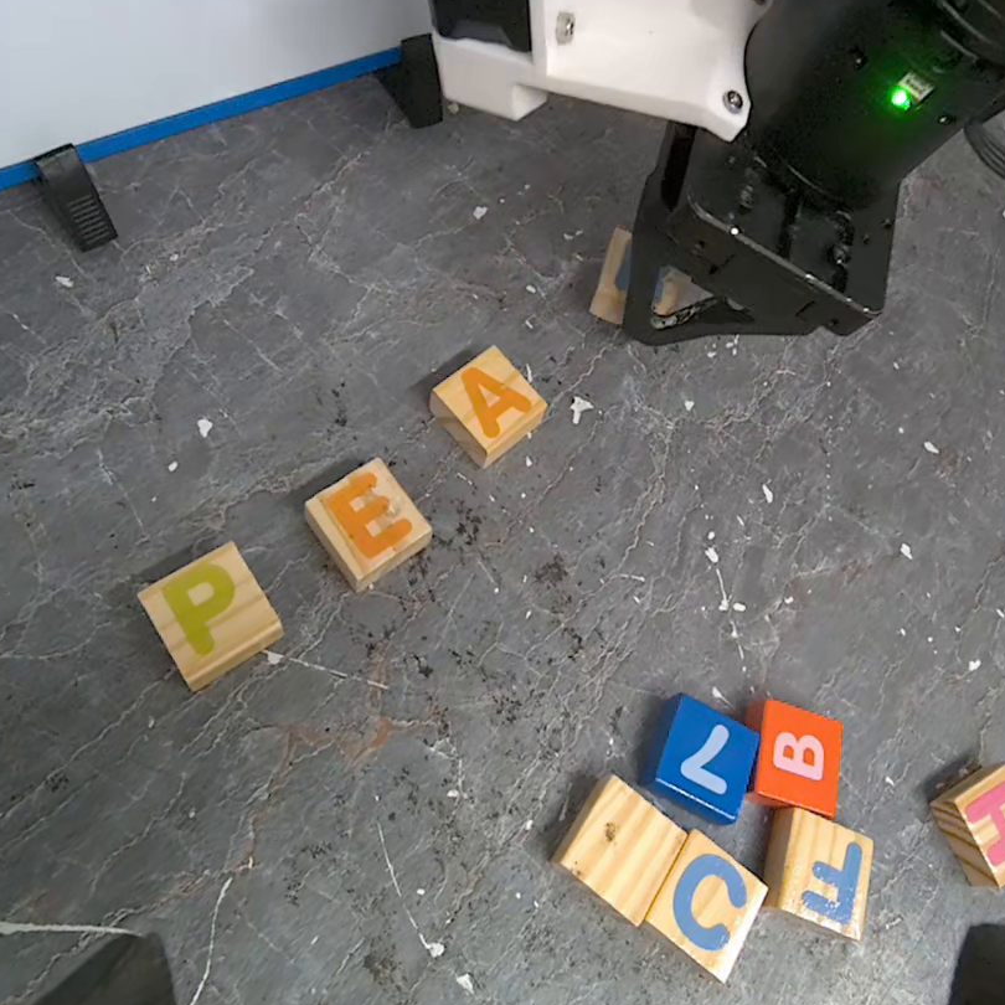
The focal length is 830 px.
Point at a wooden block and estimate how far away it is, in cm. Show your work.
Pixel: (206, 606)
Edges: (184, 567), (240, 663)
Apparent span = √((240 - 184)² + (663 - 567)²) = 111 px
Actual span ≈ 3.2 cm
Depth = focal length · actual span / apparent span = 830 · 3.2 / 111 = 23.9 cm
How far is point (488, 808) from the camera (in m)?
0.257
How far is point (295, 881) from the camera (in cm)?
23.7
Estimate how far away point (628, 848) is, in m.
0.249
